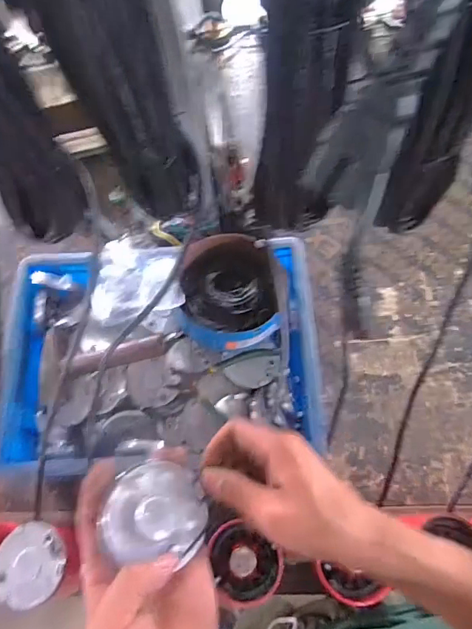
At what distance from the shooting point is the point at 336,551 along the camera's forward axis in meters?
0.312

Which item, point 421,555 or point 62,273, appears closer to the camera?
point 421,555

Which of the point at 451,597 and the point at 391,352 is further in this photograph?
the point at 391,352

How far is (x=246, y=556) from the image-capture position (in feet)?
1.604

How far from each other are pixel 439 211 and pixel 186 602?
2.332 feet

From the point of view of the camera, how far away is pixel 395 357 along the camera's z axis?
0.724 metres

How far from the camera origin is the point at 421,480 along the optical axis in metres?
0.652

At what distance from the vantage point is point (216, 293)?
59.6cm

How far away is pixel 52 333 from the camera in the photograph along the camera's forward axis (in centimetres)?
62.7

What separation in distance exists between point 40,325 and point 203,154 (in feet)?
1.305

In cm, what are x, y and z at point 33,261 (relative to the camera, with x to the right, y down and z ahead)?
(-28.5, -7.5, 64.1)

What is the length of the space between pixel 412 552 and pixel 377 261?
1.855 feet

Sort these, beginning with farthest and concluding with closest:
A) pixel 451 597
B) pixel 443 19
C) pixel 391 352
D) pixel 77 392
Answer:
1. pixel 391 352
2. pixel 77 392
3. pixel 451 597
4. pixel 443 19

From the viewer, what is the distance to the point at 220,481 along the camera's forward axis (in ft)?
1.161

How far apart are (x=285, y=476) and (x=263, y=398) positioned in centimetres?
26.7

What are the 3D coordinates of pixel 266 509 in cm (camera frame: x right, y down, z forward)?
(2.0, 13.3, 32.4)

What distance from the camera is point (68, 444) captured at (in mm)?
618

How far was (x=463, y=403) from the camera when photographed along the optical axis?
696mm

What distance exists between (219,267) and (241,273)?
0.029 metres

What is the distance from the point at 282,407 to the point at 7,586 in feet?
1.155

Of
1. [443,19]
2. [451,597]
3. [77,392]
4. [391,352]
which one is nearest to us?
[443,19]

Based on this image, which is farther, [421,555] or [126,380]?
[126,380]

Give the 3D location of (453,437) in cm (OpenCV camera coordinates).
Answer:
(31.0, 17.5, 67.4)
